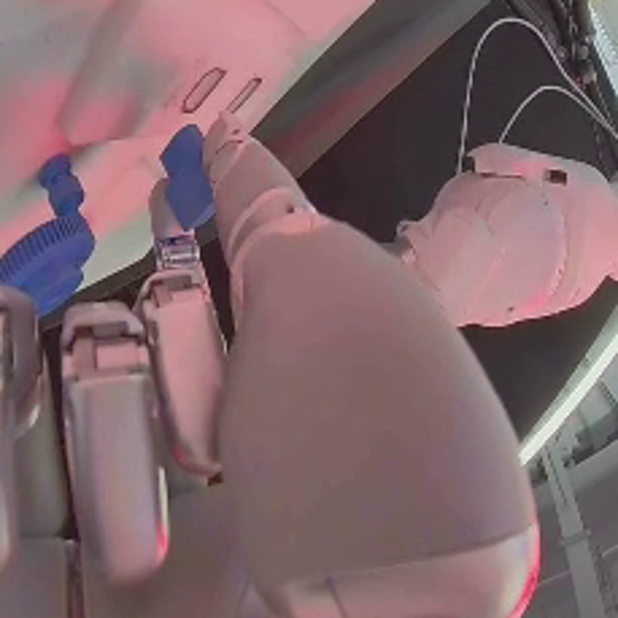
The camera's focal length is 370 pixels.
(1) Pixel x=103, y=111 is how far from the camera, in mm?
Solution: Approx. 104 mm.
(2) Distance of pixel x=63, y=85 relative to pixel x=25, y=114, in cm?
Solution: Approx. 1.4 cm.
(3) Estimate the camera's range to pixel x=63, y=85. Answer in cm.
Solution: Approx. 8.6 cm.
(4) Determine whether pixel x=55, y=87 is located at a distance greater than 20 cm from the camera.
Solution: No.
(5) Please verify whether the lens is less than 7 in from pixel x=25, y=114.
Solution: Yes.
